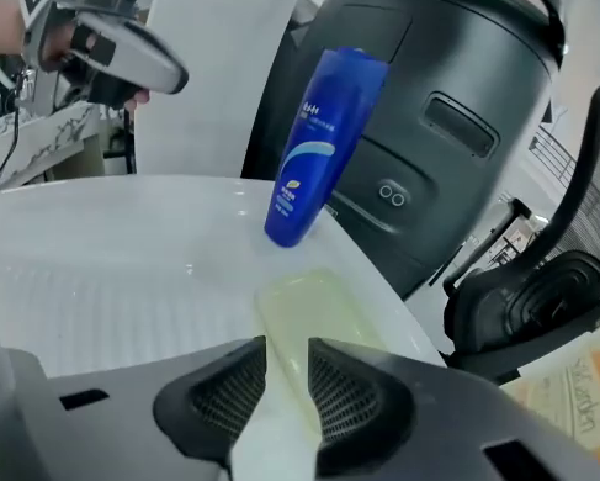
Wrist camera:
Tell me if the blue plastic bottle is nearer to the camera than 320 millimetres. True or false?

true

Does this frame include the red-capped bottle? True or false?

false

